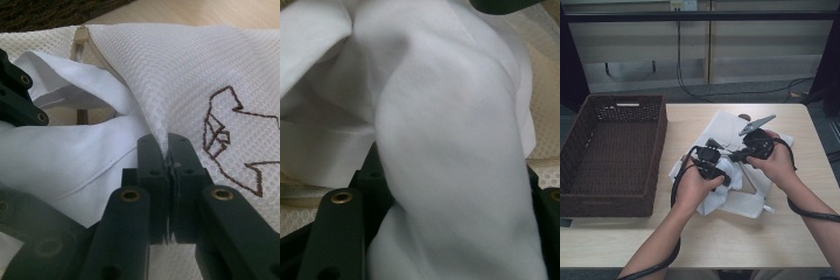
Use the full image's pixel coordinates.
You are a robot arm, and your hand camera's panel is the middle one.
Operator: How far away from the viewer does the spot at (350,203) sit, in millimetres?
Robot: Looking through the camera, the spot at (350,203) is about 67 millimetres away.
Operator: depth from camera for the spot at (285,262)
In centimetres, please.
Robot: The spot at (285,262) is at a depth of 6.0 centimetres.
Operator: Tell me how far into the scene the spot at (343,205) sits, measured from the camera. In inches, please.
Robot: The distance from the camera to the spot at (343,205) is 2.6 inches.
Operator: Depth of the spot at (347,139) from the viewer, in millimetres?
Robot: The distance from the camera to the spot at (347,139) is 119 millimetres.
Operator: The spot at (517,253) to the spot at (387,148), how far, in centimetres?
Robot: A straight line from the spot at (517,253) to the spot at (387,148) would be 3.8 centimetres long.
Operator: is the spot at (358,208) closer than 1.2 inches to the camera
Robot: No.
